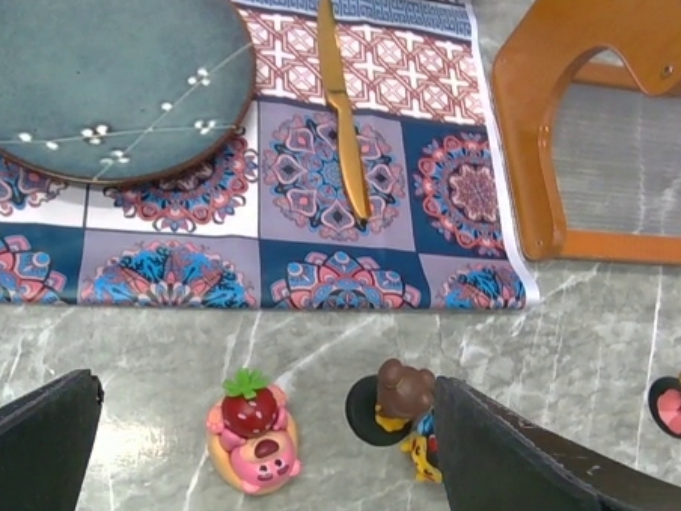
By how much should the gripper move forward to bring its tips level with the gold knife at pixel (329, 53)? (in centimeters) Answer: 38.3cm
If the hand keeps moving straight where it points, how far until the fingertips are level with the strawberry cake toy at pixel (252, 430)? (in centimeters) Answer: 7.6cm
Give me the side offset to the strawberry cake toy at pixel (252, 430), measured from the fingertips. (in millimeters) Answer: Left: 15mm
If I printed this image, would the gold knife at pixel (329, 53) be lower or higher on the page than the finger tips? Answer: Higher
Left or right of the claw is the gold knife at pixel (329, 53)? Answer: Right
